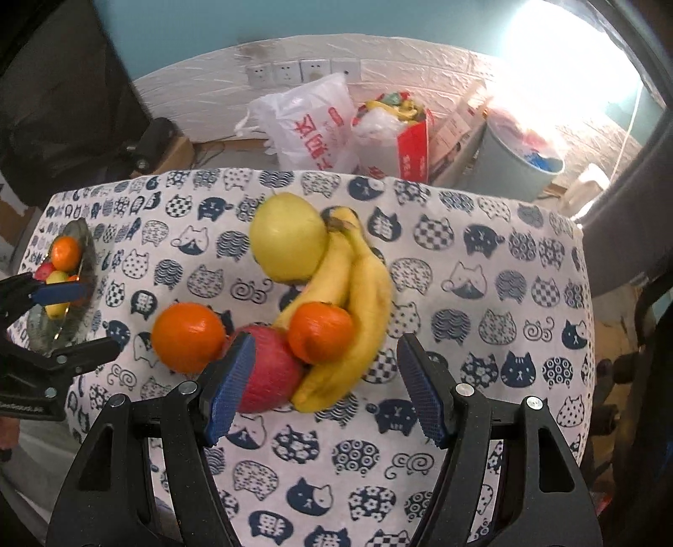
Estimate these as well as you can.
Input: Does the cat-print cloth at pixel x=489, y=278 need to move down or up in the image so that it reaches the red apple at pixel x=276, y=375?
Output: down
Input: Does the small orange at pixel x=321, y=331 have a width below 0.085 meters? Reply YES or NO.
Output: YES
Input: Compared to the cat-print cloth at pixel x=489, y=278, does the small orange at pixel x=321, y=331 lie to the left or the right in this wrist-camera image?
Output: left
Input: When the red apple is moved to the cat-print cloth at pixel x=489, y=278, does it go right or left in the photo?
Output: right
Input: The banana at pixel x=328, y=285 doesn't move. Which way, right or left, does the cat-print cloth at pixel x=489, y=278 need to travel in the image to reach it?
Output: left
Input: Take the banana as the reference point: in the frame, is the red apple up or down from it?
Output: down
